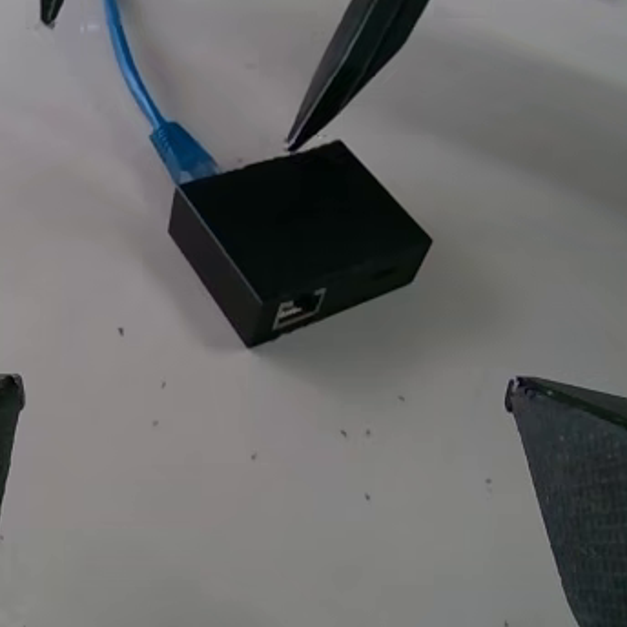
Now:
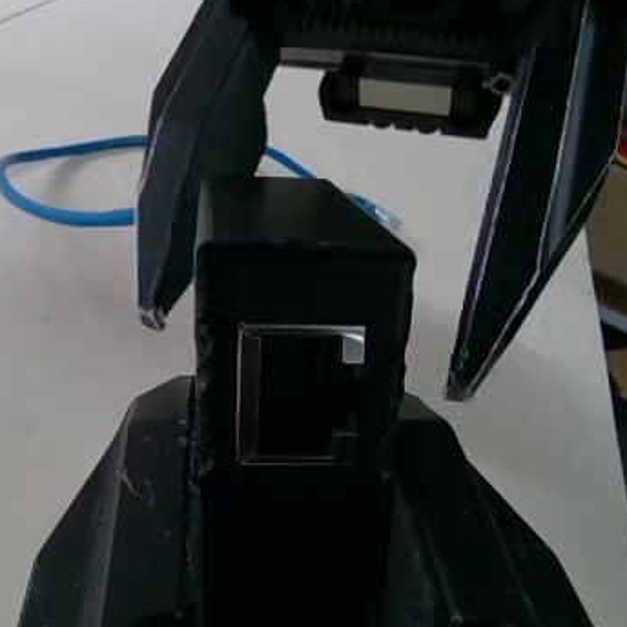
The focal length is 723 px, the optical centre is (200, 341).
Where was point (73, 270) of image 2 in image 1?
[253, 23]
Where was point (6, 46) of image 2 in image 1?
out of view
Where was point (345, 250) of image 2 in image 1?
on the gripper
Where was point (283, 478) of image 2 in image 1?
moved
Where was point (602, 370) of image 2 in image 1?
out of view
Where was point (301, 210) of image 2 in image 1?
on the gripper
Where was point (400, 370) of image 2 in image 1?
on the gripper
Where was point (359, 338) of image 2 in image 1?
moved
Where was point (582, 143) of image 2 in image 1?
on the gripper
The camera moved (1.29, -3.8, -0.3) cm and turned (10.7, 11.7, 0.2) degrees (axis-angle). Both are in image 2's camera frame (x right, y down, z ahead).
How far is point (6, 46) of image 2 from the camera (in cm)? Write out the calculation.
Same point in image 1: out of view, so can't triangulate
Depth: about 40.5 cm
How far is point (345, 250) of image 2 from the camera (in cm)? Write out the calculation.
Same point in image 1: it moves with the camera, so can't triangulate
Depth: about 7.0 cm
